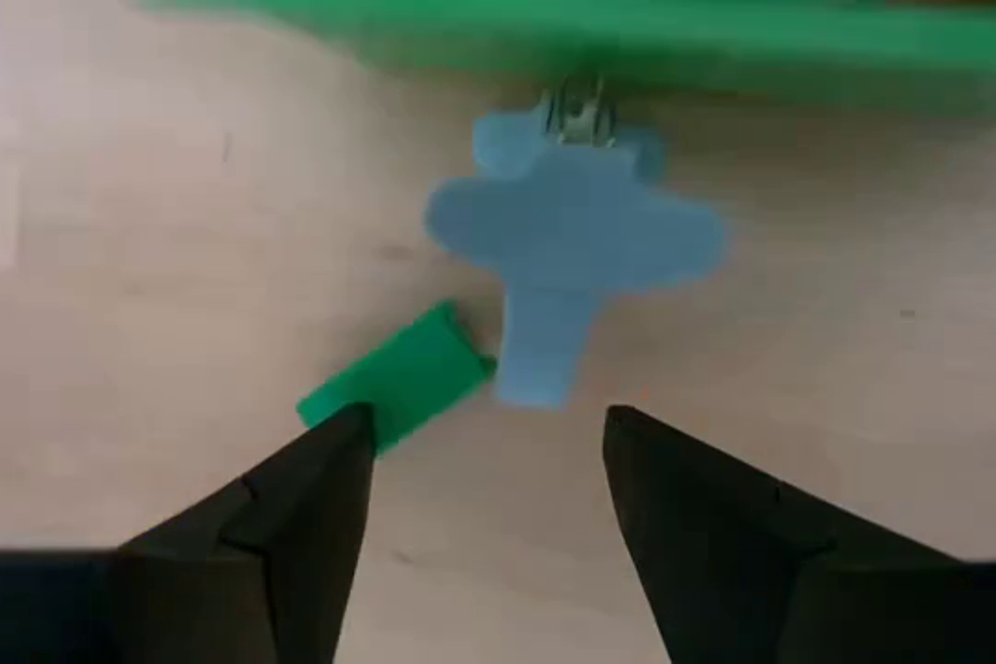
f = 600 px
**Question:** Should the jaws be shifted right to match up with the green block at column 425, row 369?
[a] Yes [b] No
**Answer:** b

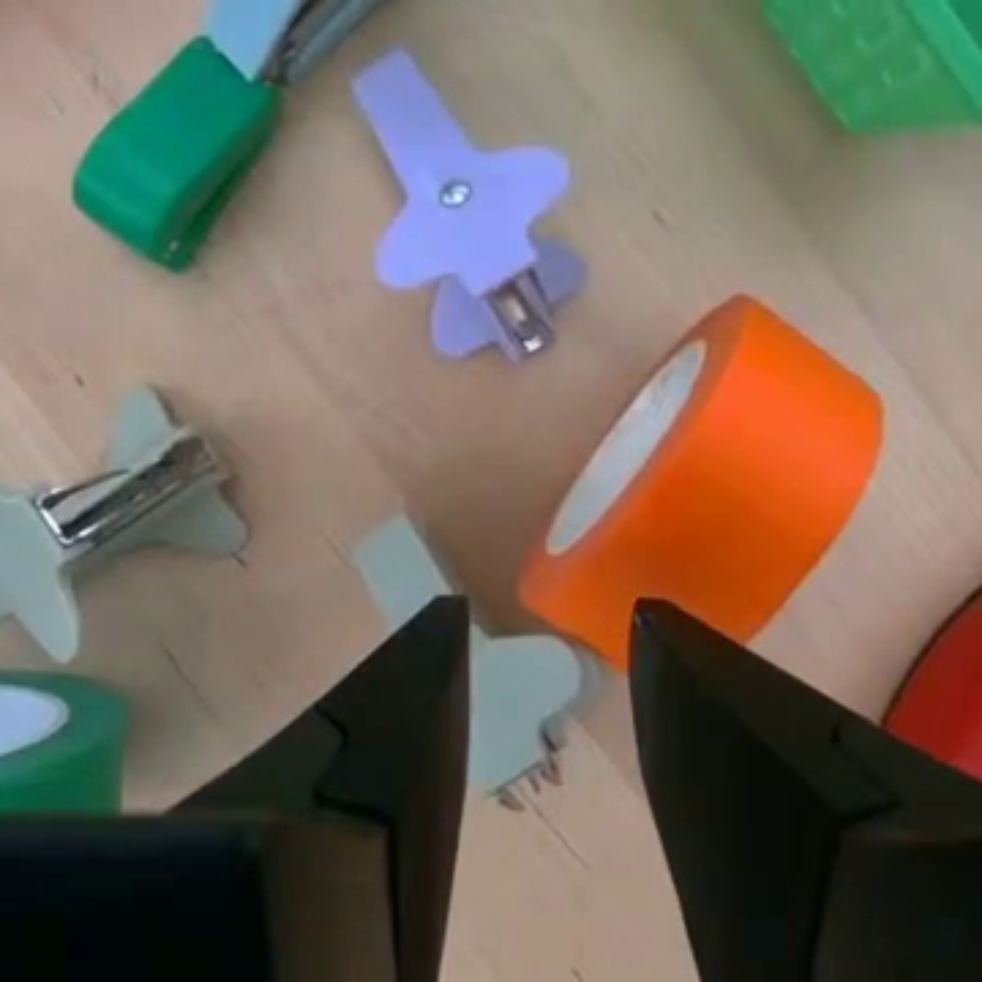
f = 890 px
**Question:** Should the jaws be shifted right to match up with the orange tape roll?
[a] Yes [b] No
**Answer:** a

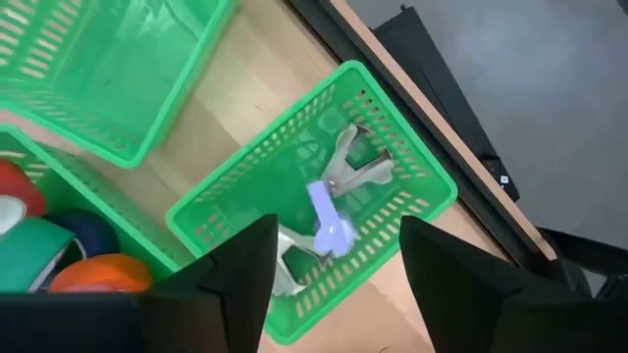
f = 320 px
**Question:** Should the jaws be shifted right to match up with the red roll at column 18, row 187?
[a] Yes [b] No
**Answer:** b

